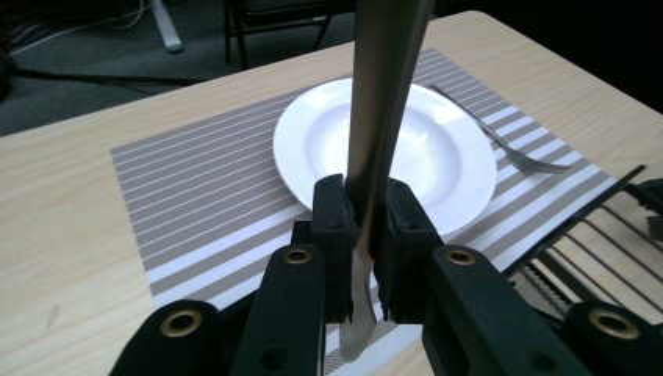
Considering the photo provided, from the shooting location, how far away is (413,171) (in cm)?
34.2

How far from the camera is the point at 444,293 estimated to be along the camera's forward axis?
66 millimetres

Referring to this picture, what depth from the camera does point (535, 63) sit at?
502mm

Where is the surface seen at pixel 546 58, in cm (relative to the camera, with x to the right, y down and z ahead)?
(32.7, -19.7, 51.3)

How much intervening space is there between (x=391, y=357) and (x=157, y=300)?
0.584ft

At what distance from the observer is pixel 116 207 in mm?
300

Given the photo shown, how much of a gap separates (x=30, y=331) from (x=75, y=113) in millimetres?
1305

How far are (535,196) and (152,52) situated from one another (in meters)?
1.669

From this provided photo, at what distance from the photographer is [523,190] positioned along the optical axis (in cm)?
34.7

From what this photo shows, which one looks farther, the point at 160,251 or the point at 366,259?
the point at 160,251

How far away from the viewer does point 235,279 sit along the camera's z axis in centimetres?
26.8

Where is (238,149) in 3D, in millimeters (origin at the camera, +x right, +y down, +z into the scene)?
(-97, -40, 353)

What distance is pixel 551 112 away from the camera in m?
0.432

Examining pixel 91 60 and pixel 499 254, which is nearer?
pixel 499 254

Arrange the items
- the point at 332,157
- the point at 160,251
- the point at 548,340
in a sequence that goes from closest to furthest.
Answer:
the point at 548,340 → the point at 160,251 → the point at 332,157

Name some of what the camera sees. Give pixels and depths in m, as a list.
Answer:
- knife (382, 118): 0.071 m

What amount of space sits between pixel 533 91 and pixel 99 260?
1.744 feet

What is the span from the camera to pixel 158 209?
0.302 meters
